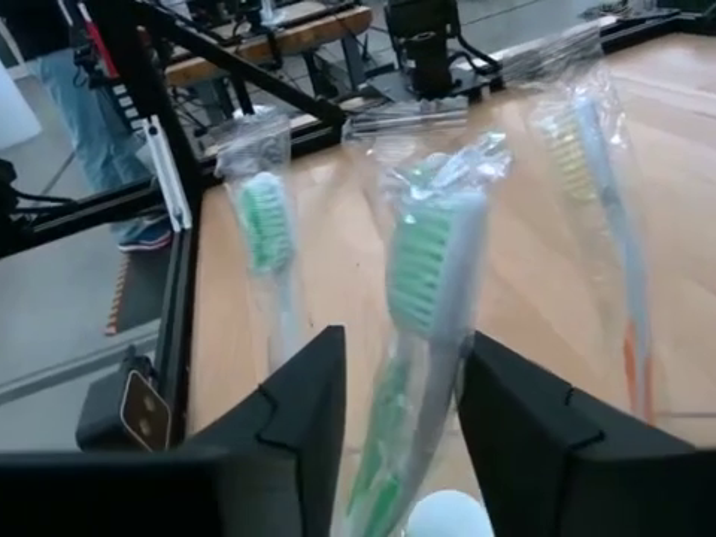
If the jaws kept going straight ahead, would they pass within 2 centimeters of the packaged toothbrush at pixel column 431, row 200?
no
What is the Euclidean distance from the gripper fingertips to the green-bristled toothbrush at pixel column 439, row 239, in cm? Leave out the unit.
2.7
